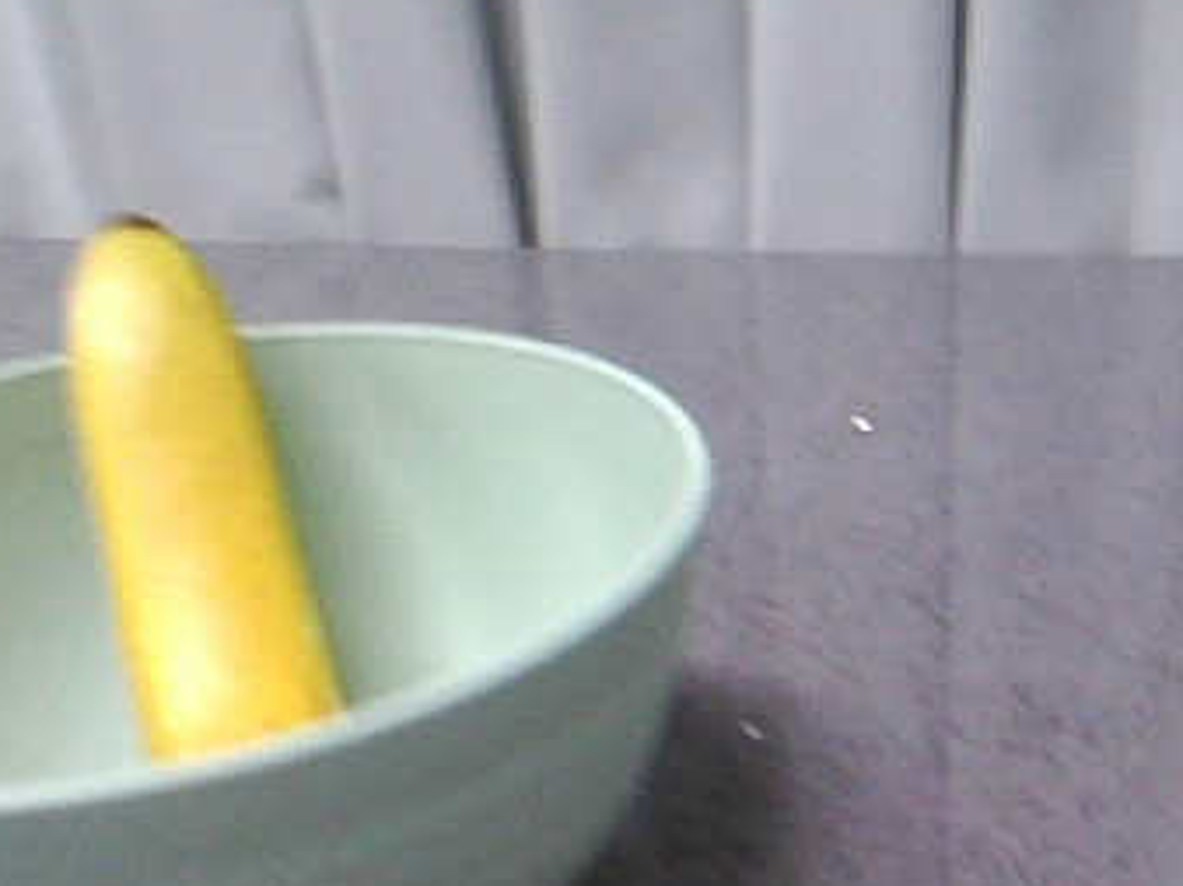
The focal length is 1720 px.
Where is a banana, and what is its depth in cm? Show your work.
Location: (225, 642)
Edges: (93, 503), (273, 458)
Apparent size = sqrt((273 - 93)^2 + (503 - 458)^2) = 186 px
Physical size: about 3.7 cm
Distance = focal length * physical size / apparent size = 1720 * 3.7 / 186 = 34.2 cm
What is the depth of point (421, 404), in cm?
39.4
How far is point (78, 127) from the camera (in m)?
0.819
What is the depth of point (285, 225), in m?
0.819
